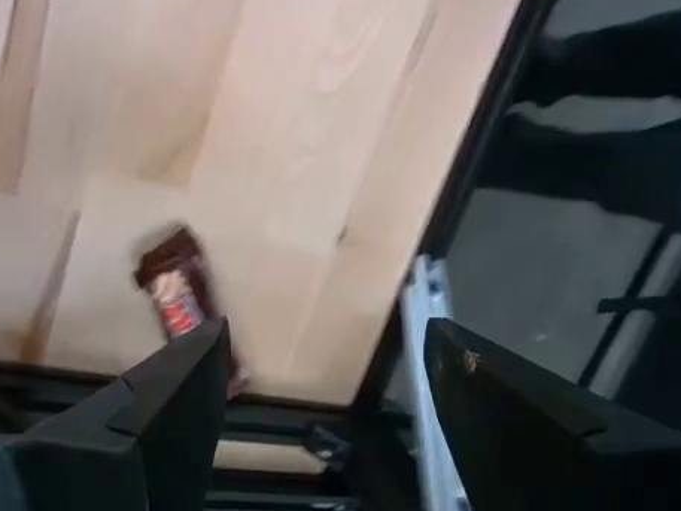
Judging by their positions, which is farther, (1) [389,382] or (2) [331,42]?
(1) [389,382]

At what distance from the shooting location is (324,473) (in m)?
0.303

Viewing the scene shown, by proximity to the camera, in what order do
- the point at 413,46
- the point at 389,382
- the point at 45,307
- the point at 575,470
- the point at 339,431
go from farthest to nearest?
1. the point at 389,382
2. the point at 339,431
3. the point at 413,46
4. the point at 45,307
5. the point at 575,470

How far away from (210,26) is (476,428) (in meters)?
0.199

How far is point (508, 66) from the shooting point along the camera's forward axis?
28.2 centimetres

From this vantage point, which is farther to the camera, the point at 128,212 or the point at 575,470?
the point at 128,212

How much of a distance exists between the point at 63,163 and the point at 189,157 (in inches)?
2.21

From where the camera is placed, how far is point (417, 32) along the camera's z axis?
25.2cm

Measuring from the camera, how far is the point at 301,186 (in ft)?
0.833

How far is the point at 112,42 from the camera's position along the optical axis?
0.197 meters

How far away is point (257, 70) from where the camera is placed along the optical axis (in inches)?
8.88

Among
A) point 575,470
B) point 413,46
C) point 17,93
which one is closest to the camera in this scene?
point 575,470

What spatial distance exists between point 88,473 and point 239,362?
0.772 feet

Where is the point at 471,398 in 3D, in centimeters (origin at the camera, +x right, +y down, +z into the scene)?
(2.3, 2.5, 8.8)

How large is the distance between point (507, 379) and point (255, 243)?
0.624 ft

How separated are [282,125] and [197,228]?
0.067 m

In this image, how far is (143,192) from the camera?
221 millimetres

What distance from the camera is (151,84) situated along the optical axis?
208 millimetres

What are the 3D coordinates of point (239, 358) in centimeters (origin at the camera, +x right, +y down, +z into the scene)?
(-5.9, 5.9, 27.2)

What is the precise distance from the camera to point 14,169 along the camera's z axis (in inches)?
7.69

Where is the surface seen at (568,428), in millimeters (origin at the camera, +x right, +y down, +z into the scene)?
(29, 22, 65)

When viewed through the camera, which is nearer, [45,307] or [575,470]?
[575,470]

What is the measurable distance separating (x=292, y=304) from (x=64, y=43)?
16.9 centimetres
